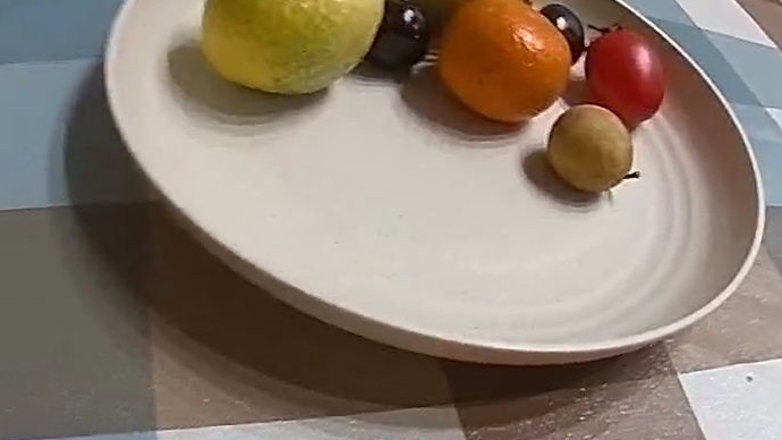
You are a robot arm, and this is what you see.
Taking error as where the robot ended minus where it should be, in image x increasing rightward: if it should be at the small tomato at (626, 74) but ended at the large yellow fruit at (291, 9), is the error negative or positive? Negative.
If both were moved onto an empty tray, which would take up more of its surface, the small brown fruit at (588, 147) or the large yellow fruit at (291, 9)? The large yellow fruit.
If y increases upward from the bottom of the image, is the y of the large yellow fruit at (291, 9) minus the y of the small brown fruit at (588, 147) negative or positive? Positive.
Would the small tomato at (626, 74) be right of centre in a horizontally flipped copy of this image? No.
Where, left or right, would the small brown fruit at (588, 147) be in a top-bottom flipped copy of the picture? Right.
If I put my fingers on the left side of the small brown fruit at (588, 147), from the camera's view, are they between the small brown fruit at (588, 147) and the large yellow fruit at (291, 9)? Yes.
